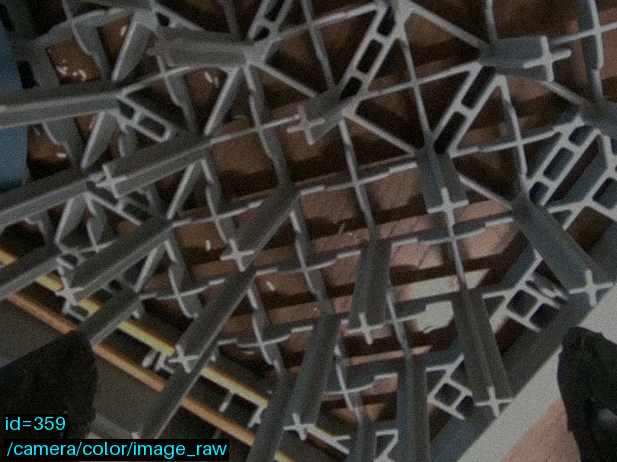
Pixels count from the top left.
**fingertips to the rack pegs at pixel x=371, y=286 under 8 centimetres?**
no

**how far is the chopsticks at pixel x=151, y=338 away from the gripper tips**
21.0 centimetres

